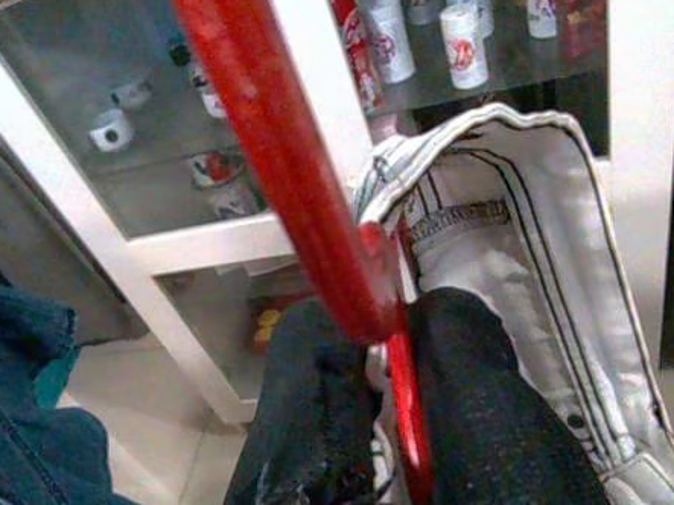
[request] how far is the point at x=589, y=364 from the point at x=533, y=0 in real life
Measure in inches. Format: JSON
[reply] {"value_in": 24.9}
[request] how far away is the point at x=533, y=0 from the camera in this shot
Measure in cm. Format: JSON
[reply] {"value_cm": 66.8}
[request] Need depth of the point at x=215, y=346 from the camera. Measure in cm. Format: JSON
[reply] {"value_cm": 103.0}
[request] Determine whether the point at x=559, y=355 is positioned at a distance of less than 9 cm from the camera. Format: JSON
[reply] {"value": false}
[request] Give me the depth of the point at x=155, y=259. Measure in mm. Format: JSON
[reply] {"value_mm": 877}
